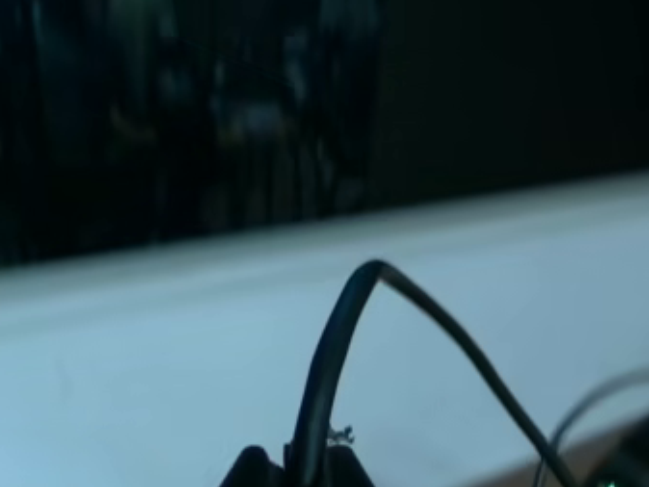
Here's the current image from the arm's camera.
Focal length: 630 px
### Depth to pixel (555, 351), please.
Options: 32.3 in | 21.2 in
32.3 in

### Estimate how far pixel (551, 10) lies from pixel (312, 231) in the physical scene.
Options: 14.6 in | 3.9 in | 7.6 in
14.6 in

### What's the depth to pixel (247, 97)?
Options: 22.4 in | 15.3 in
22.4 in

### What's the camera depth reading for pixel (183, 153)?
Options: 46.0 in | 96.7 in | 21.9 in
21.9 in

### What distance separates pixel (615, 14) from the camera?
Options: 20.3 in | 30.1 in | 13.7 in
30.1 in

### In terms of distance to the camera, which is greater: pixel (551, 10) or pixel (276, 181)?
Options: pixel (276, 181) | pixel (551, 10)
pixel (551, 10)

